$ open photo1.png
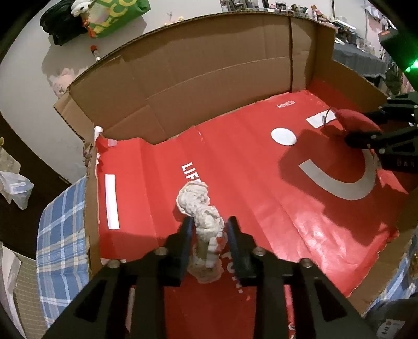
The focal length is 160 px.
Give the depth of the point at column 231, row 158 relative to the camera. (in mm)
171mm

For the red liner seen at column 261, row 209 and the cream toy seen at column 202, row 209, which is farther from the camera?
the red liner

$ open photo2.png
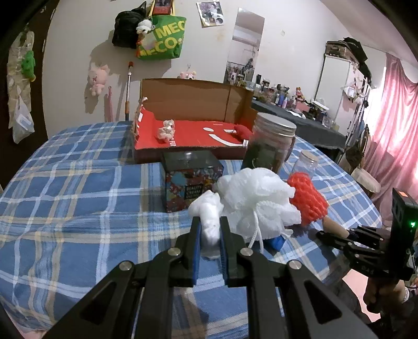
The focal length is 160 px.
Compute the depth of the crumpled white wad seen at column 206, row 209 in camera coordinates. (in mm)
121mm

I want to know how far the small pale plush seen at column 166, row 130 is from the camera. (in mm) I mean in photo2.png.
329mm

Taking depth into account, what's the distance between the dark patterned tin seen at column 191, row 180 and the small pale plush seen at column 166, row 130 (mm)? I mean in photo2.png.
200mm

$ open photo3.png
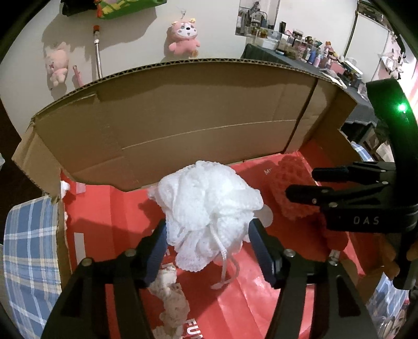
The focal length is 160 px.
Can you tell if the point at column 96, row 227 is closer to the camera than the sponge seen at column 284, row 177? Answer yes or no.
yes

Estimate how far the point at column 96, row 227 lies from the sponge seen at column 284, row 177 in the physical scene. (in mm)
210mm

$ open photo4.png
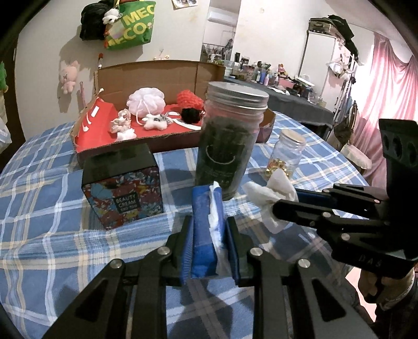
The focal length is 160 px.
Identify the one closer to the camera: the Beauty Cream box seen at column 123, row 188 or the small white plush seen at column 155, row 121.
the Beauty Cream box

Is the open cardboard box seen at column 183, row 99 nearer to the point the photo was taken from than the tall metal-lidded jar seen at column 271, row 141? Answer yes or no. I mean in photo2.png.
no

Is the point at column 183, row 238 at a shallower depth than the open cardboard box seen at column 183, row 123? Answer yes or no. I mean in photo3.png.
yes

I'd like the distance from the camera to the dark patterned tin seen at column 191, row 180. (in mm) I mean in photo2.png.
178mm

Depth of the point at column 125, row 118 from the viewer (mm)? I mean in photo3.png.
118mm

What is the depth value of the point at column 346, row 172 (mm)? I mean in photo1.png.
132mm

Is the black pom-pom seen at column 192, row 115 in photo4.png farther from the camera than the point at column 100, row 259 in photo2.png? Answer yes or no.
yes

